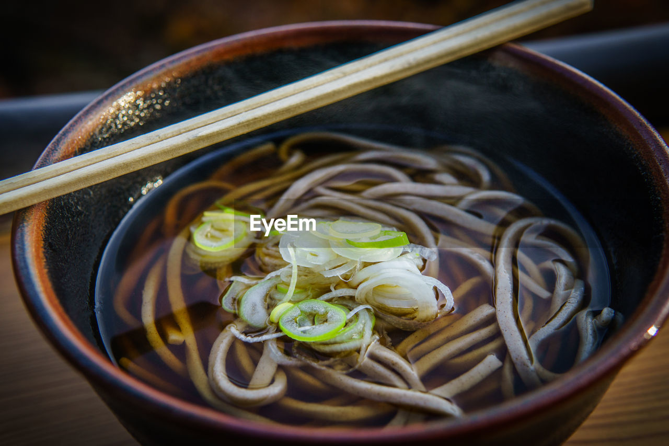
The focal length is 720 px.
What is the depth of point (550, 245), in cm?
21.3
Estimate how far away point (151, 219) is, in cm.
22.6
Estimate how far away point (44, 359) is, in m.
0.207
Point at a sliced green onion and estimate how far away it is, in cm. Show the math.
Position in the image: (312, 321)
Endpoints: (279, 323), (345, 318)
Apparent size = √((345 - 279)² + (323 - 318)²) = 66 px
True size ≈ 1.7 cm
Distance from the camera = focal length × true size / apparent size = 720 × 1.7 / 66 = 18.5 cm
